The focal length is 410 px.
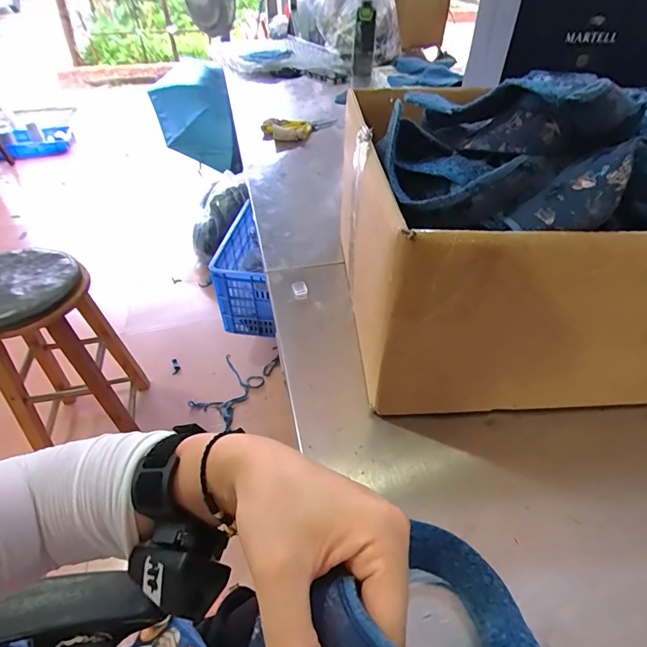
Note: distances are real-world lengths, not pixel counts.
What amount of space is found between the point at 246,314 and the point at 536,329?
1.148 metres

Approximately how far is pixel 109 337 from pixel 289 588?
124.3 centimetres

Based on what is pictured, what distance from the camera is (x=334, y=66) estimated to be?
62.71 inches

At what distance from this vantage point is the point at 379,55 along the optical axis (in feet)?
5.199

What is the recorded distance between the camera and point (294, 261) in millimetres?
593

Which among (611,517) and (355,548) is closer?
(355,548)

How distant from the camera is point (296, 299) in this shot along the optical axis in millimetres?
529

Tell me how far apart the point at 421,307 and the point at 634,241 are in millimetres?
141

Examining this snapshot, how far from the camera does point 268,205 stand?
28.46 inches

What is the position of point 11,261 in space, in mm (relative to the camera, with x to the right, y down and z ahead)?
(-758, -151, 987)

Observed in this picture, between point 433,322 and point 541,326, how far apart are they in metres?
0.081

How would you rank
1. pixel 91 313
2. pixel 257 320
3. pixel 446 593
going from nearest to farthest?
pixel 446 593
pixel 91 313
pixel 257 320

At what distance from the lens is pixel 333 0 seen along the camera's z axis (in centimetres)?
172.5

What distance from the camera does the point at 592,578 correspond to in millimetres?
297

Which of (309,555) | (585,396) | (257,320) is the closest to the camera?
(309,555)

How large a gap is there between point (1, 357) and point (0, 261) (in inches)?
9.57

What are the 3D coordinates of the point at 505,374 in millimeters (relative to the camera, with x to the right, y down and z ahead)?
(157, 44, 350)

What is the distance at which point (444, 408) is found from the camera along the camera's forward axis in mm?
389

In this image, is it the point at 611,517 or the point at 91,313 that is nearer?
the point at 611,517

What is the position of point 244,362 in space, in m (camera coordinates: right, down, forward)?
(-0.299, 0.147, 1.545)

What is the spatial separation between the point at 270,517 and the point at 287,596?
0.106ft

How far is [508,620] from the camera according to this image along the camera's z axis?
0.783 ft

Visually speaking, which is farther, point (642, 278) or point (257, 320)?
point (257, 320)
